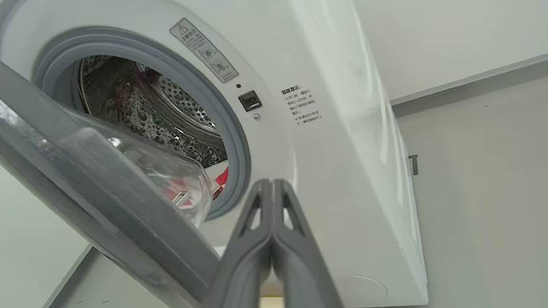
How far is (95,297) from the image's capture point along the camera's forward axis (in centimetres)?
107.1

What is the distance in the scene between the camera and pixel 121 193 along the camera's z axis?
0.187m

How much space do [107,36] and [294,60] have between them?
0.719ft

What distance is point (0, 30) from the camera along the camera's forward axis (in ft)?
1.260

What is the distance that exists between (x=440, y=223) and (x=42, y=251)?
4.345ft

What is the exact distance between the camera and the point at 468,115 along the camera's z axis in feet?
3.108

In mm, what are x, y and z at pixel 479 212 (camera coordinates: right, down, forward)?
(429, 122, 673)

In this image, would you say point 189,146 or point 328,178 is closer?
point 328,178

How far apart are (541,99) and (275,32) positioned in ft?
2.894

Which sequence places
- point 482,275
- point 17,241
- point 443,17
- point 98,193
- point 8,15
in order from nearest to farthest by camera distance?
point 98,193 < point 8,15 < point 482,275 < point 443,17 < point 17,241

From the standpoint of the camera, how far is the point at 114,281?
43.22 inches

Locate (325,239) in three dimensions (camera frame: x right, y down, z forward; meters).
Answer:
(0.080, 0.132, 0.490)

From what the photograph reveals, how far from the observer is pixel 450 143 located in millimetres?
887

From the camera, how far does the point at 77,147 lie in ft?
0.587

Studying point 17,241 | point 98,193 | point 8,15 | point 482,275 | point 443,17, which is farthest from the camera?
point 17,241

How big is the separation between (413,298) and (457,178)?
35.4 cm

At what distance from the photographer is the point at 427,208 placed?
2.434 ft

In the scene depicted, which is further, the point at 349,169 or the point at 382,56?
the point at 382,56

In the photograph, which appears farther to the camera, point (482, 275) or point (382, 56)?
point (382, 56)

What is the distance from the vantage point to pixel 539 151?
732 mm

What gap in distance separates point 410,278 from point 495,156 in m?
0.444

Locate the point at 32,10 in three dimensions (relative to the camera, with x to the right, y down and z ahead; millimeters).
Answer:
(-286, -170, 376)

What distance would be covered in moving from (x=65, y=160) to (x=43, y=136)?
17mm
